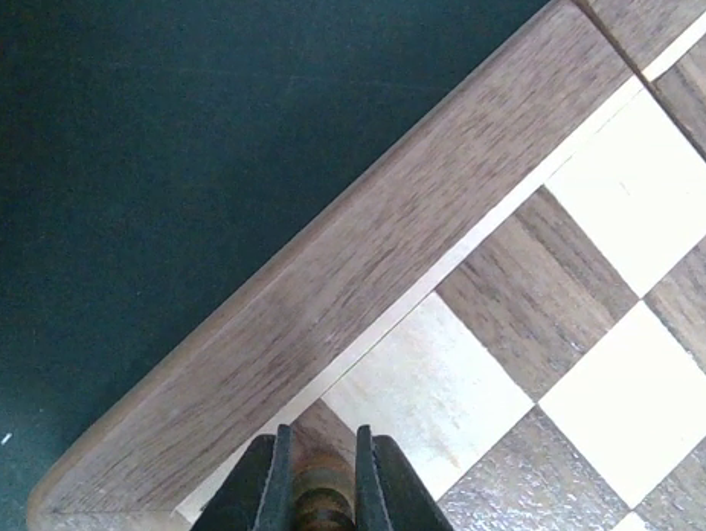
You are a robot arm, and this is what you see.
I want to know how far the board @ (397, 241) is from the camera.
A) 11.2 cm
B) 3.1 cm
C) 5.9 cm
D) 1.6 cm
A)

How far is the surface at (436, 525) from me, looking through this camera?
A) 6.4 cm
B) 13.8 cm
A)

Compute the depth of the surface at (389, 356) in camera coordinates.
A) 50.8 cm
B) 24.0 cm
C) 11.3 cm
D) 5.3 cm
C)

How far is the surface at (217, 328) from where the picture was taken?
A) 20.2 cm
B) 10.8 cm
B)

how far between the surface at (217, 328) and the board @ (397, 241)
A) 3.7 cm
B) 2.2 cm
A)

